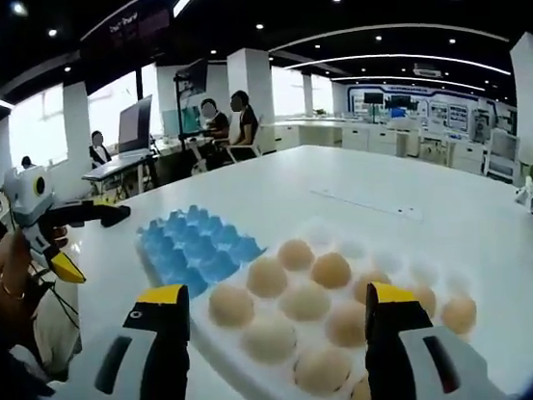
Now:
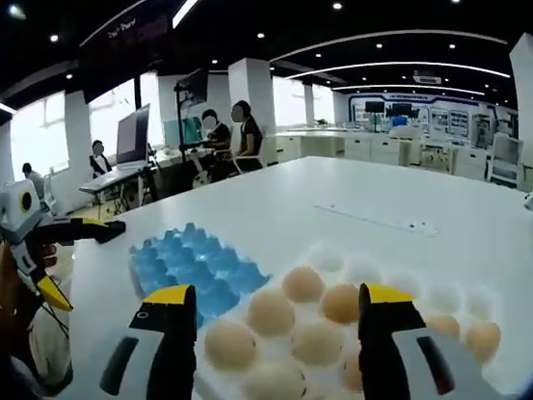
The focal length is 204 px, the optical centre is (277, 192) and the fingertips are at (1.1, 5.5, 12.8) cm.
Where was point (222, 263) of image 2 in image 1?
[223, 238]
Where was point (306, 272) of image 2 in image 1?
[299, 244]
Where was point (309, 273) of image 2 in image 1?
[301, 245]
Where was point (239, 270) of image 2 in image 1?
[239, 244]
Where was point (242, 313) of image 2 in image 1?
[241, 279]
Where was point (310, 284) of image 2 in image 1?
[302, 255]
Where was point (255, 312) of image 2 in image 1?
[253, 278]
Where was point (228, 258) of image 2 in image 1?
[229, 234]
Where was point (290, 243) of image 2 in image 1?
[285, 223]
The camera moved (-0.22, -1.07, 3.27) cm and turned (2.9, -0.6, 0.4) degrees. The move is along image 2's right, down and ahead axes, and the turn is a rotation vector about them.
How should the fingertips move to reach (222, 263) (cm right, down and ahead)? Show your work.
In image 1: (223, 238)
Lens distortion: too large to triangulate
Depth by eye ≈ 25.6 cm
Right of the camera ≈ -7.4 cm
Down from the camera ≈ 9.6 cm
From the fingertips = (right, down, depth) - fingertips = (-7.4, 9.6, 25.6) - (1.1, 5.5, 12.8) = (-8.5, 4.1, 12.8) cm
Would closing now pinch that exact spot? no
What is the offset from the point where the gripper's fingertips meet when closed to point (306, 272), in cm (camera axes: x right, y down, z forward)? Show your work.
In image 1: (299, 244)
Lens distortion: too large to triangulate
Depth by eye ≈ 20.3 cm
Right of the camera ≈ 3.2 cm
Down from the camera ≈ 8.5 cm
From the fingertips = (right, down, depth) - fingertips = (3.2, 8.5, 20.3) - (1.1, 5.5, 12.8) = (2.1, 3.0, 7.5) cm
Would closing now pinch that exact spot? no
